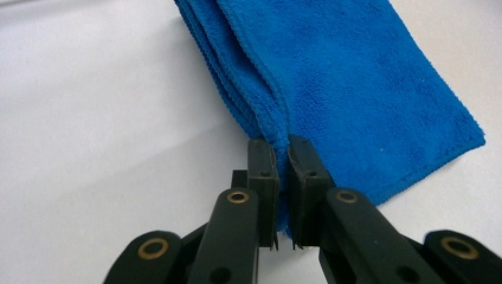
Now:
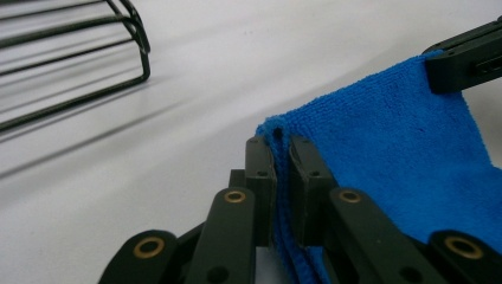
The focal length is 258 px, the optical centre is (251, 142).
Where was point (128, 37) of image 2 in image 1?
out of view
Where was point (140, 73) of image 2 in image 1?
out of view
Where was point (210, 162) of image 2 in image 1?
[172, 22]
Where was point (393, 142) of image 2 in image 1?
[337, 19]
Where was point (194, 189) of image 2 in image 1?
[156, 40]
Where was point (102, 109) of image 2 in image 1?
out of view
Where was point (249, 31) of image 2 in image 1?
out of view
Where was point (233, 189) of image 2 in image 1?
on the gripper
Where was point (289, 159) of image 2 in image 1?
on the gripper
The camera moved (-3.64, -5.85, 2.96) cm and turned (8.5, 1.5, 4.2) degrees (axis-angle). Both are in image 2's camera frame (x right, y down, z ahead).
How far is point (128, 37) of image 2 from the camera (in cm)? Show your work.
Same point in image 1: out of view, so can't triangulate
Depth by eye ~ 18.0 cm
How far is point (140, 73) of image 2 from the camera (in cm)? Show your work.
Same point in image 1: out of view, so can't triangulate
Depth by eye ~ 16.5 cm
